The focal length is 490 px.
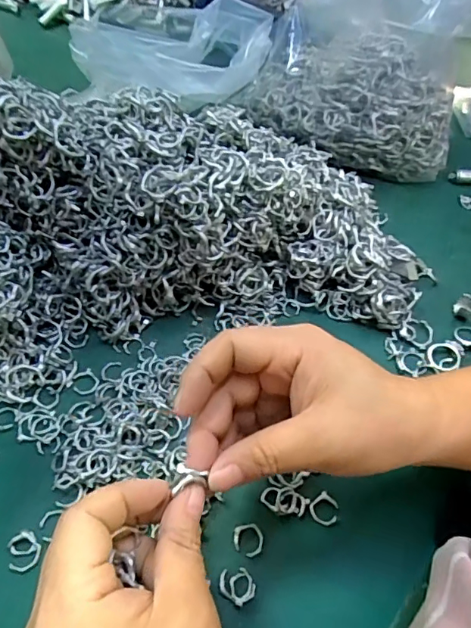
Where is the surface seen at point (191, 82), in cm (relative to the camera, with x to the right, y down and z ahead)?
(-3.7, -19.6, 40.9)

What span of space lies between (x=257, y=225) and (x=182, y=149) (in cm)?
9.0

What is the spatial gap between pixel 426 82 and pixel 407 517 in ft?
1.28

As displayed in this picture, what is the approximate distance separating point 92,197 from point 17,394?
0.14m

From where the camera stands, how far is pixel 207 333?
0.37 m

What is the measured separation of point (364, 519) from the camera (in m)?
0.29

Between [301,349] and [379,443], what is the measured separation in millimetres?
53

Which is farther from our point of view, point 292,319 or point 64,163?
point 292,319

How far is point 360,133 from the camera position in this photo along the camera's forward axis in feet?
1.53

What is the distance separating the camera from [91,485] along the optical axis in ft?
0.94

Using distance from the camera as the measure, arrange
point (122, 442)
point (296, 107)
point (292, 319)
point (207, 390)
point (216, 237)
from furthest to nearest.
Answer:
point (296, 107) > point (292, 319) > point (216, 237) > point (122, 442) > point (207, 390)

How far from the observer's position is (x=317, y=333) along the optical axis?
236 millimetres

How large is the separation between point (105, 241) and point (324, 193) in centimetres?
17.4

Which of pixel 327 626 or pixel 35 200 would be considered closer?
pixel 327 626

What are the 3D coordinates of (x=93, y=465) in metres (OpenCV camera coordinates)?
(-0.086, 0.092, 0.291)

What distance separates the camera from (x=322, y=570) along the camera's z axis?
0.915 ft

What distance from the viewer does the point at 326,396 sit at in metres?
0.22

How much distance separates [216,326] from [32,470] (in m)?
0.16

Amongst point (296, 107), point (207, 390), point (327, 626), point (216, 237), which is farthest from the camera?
point (296, 107)

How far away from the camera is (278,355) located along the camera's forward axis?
223 mm

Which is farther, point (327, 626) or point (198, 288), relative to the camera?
point (198, 288)

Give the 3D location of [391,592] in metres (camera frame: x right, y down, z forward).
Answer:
(0.088, 0.156, 0.275)

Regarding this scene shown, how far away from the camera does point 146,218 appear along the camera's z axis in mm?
339
